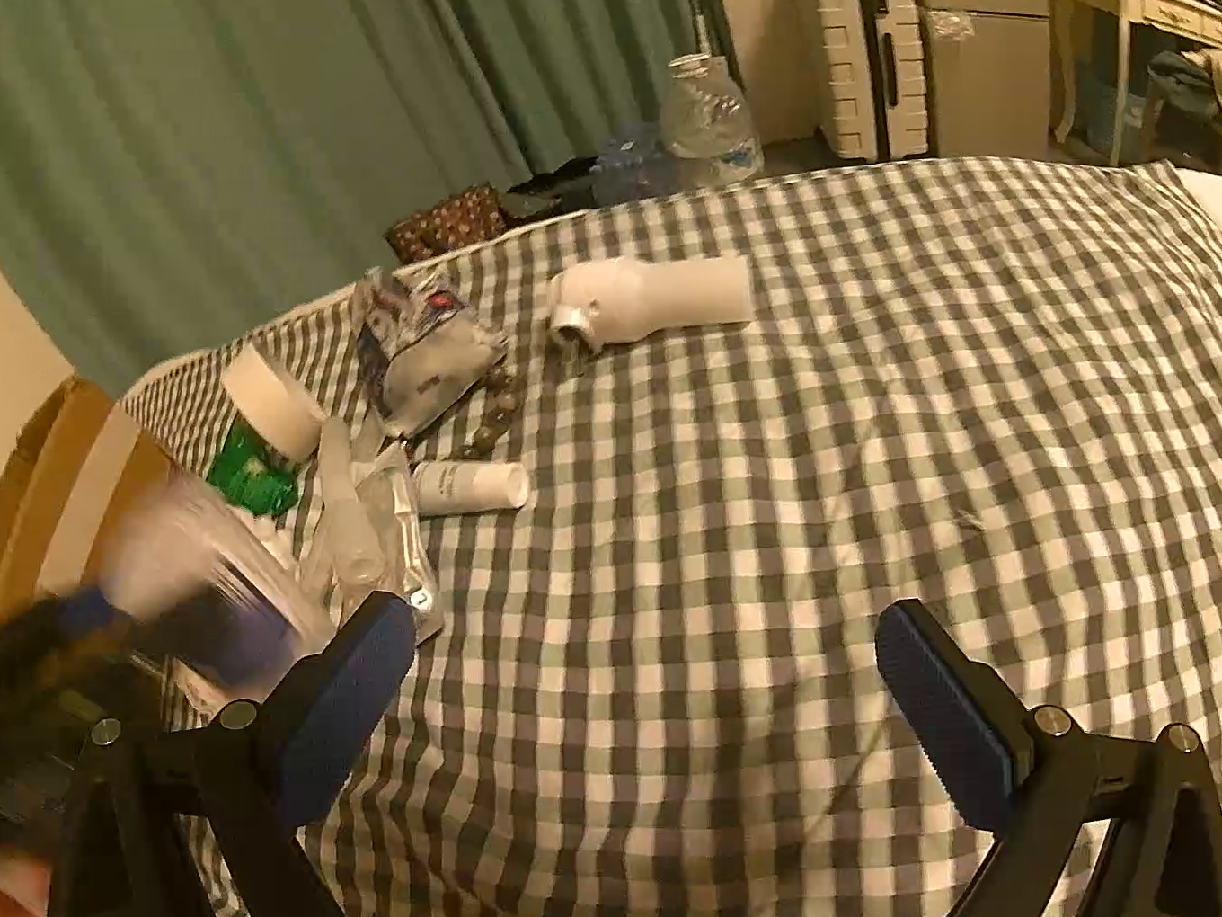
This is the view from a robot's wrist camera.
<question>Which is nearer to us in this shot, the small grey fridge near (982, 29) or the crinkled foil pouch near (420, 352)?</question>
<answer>the crinkled foil pouch</answer>
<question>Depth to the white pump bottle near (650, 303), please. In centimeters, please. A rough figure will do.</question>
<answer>~25 cm</answer>
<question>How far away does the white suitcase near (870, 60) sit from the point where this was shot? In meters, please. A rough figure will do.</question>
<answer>~1.09 m</answer>
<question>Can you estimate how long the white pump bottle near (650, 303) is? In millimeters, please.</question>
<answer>~96 mm</answer>
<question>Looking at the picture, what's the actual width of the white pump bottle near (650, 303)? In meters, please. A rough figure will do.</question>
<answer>~0.04 m</answer>
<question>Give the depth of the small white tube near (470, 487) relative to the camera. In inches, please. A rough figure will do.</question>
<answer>~9 in</answer>
